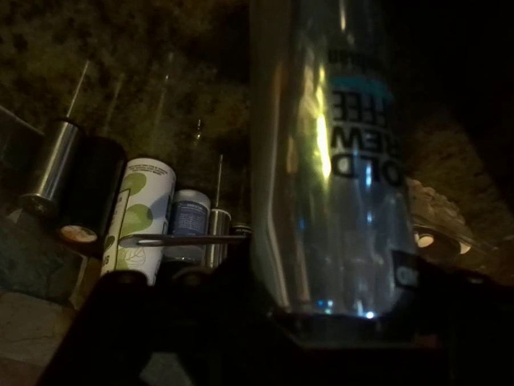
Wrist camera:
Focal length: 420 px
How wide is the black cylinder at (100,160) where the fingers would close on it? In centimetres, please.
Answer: 4.1 cm.
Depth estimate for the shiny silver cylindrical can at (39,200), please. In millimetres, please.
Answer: 330 mm.
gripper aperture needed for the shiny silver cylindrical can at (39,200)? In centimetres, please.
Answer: 2.6 cm.
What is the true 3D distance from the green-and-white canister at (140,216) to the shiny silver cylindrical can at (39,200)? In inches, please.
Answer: 3.3 in.
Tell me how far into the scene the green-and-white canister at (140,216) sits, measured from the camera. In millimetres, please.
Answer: 369 mm.
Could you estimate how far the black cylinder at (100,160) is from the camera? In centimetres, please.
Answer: 37.6 cm.
